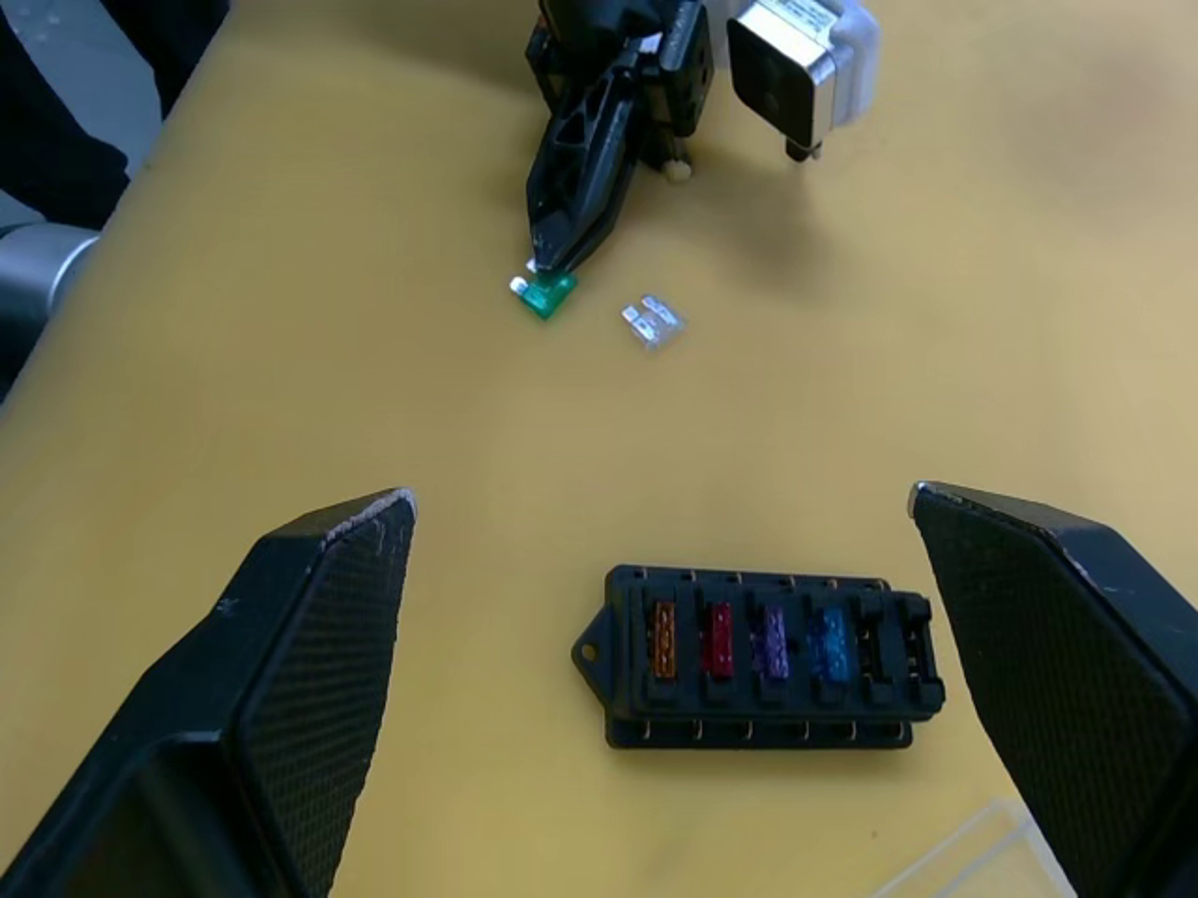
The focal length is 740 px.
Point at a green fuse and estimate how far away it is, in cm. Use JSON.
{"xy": [547, 290], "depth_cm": 24.8}
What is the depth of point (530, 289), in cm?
24.7
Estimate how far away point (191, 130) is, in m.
0.25
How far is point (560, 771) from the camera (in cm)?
19.4
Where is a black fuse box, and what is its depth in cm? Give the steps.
Pixel: (697, 659)
Edges: (573, 656), (933, 659)
Size in the image = √((933 − 573)² + (659 − 656)²) = 360 px
Physical size ≈ 9.8 cm
Distance = focal length × physical size ÷ size in the image = 740 × 9.8 ÷ 360 = 20.1 cm
